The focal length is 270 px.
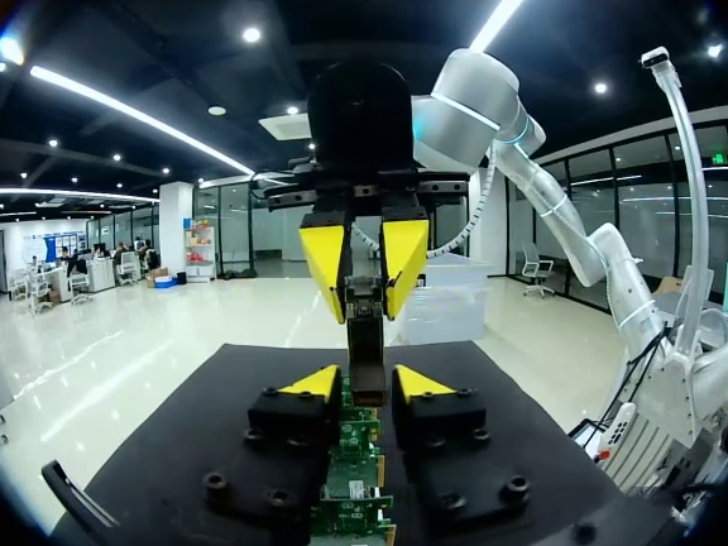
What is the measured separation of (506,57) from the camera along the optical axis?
161.6 cm

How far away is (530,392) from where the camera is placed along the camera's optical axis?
5.093 feet

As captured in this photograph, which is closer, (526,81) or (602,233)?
(602,233)

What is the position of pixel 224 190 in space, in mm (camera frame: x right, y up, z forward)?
(-3330, 1942, 5483)

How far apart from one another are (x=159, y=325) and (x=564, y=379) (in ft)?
14.62

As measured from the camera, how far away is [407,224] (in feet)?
0.44

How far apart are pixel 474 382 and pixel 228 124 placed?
413.6 centimetres

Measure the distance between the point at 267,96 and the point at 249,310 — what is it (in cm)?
285.4

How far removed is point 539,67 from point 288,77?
262.2 cm

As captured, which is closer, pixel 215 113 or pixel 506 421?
pixel 506 421

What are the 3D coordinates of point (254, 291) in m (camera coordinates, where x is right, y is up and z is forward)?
(-2.011, -0.340, 4.603)

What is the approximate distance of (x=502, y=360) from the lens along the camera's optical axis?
2.10m

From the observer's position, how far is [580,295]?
362.2 centimetres

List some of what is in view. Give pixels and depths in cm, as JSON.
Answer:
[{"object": "optical module", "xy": [367, 339], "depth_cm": 10.8}]

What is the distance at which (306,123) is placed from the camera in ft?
10.27

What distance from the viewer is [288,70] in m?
2.07

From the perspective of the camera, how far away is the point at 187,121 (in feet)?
8.67
